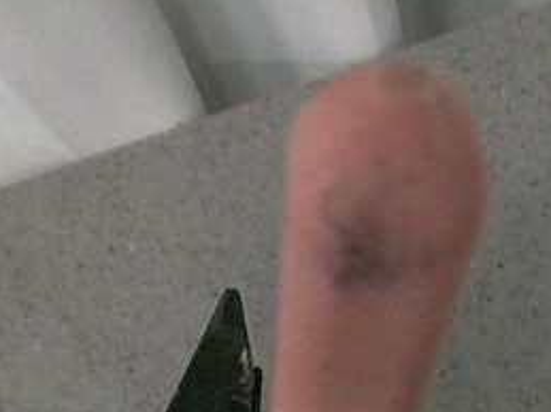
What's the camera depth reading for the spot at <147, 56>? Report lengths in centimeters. around 39.7 centimeters
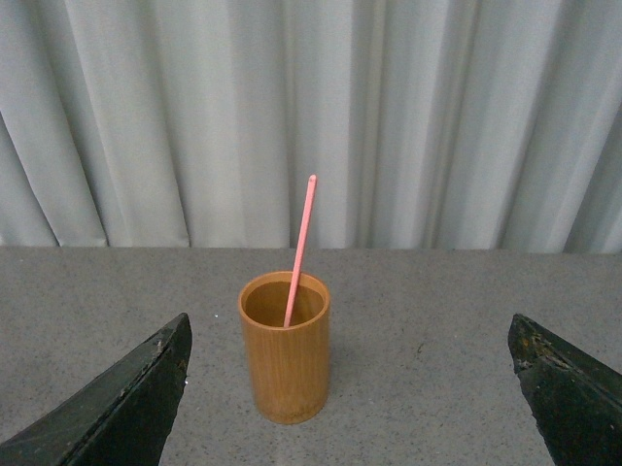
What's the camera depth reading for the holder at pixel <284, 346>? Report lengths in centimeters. around 32.2 centimeters
